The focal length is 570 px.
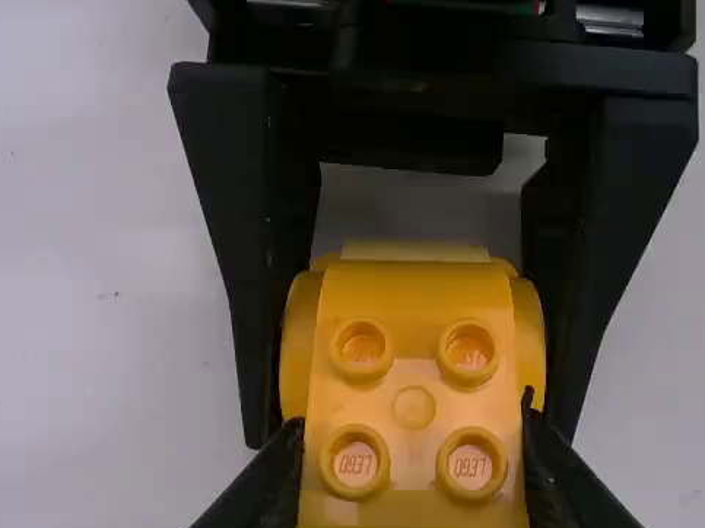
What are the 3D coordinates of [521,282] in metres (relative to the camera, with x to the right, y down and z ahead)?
(0.033, 0.004, 0.108)

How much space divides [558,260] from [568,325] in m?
0.013

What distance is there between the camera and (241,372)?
11.7 centimetres

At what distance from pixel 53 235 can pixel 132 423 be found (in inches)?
2.43

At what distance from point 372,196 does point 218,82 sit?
0.078 meters

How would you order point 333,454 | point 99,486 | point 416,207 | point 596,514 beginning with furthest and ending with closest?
point 416,207 → point 99,486 → point 333,454 → point 596,514

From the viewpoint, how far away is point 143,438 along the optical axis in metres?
0.140

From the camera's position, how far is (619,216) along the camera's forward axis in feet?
0.317

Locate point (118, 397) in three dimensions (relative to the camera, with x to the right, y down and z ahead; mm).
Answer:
(-56, 32, 145)

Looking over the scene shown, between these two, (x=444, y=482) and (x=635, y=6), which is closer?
(x=444, y=482)

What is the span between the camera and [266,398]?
0.389 feet

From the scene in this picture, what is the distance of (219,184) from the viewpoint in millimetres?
104

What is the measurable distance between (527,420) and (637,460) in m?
0.064

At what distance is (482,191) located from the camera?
0.169 metres

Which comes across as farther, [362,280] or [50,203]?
[50,203]

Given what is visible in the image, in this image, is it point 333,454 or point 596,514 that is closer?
point 596,514

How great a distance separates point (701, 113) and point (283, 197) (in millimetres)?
151

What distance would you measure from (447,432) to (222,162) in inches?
2.33

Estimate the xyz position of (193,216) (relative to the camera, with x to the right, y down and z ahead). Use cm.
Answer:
(-4.5, -1.4, 16.9)

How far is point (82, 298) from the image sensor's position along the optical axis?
6.25 inches

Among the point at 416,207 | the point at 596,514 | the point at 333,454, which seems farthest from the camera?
the point at 416,207

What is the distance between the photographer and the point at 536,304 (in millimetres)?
105

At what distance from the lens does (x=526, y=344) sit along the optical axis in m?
0.097
